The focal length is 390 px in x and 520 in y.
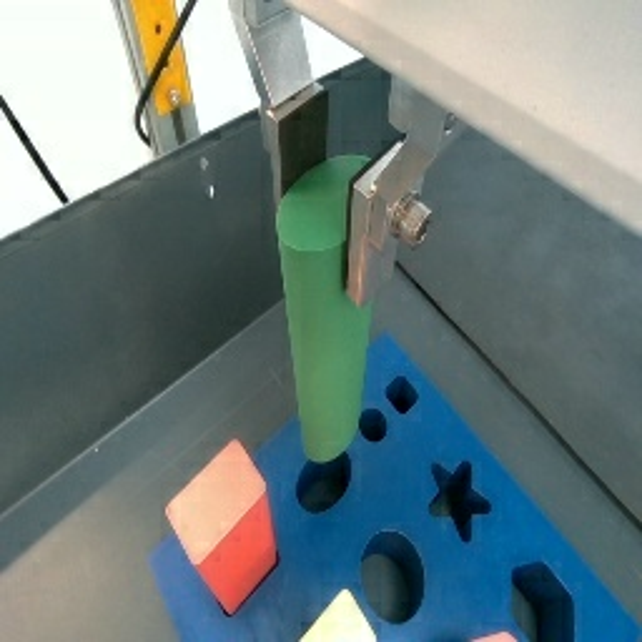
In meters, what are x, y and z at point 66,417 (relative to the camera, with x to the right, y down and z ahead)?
(-0.205, 0.060, 0.322)

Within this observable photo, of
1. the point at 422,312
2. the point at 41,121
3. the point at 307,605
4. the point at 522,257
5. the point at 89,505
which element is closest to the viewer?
the point at 307,605

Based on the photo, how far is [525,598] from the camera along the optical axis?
11.59 inches

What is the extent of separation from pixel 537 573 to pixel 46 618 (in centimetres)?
35.5

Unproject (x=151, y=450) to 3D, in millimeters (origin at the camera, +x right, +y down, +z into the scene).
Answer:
(-144, 86, 346)

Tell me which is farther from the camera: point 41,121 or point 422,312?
point 422,312

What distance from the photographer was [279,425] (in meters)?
0.361

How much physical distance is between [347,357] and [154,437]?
9.53 inches

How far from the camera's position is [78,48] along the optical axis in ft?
1.001

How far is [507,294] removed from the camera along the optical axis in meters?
0.386

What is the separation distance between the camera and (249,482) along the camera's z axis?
18.3 centimetres

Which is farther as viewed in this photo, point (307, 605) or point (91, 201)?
point (91, 201)

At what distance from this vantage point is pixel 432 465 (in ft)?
0.979

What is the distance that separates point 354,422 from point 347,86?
0.851ft

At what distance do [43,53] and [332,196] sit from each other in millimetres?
277

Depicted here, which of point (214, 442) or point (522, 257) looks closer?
point (214, 442)

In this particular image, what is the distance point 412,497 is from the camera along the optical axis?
283 mm

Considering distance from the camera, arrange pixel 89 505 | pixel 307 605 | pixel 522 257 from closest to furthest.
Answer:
pixel 307 605, pixel 89 505, pixel 522 257

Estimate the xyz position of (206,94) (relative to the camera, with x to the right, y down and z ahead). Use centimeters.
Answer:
(-10.5, -16.8, 38.4)

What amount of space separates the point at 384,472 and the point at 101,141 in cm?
32.3

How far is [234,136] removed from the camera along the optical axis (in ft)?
1.086

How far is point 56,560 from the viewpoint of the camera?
0.302 metres

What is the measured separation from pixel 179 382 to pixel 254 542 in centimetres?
20.3
